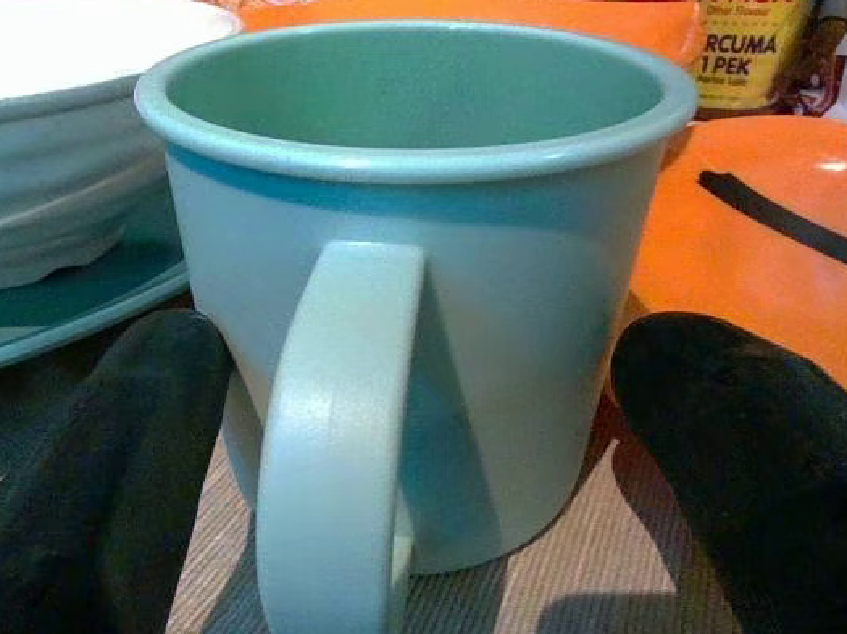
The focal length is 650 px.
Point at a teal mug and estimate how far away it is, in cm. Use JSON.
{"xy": [412, 283], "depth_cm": 7.2}
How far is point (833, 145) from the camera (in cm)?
25.5
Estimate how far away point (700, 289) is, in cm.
18.1
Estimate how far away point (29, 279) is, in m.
0.18
